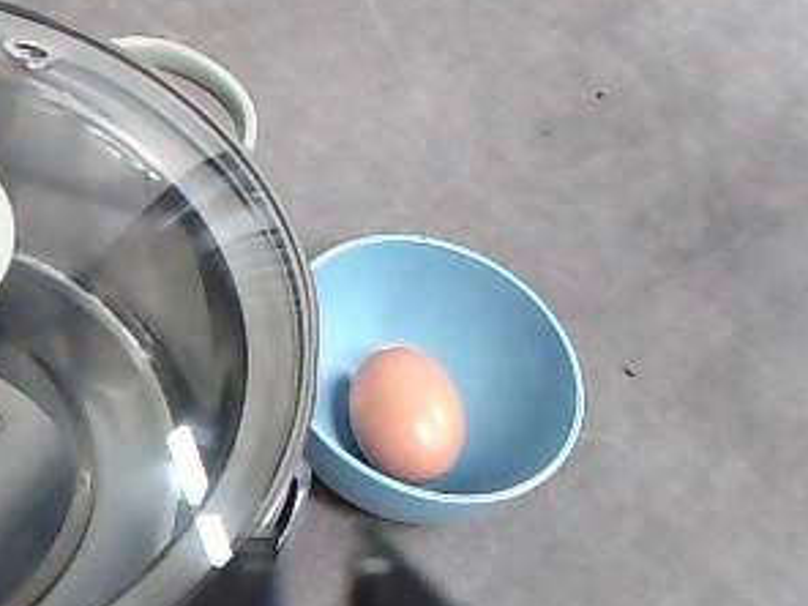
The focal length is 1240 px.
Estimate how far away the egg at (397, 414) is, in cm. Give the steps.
Real span ≈ 4.3 cm
Edge pixels: (350, 414), (465, 414)
Apparent span = 465 - 350 = 115 px
Depth = focal length · real span / apparent span = 1240 · 4.3 / 115 = 46.4 cm
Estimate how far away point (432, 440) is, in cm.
45.1
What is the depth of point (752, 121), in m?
0.68
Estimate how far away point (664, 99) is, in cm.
67.5
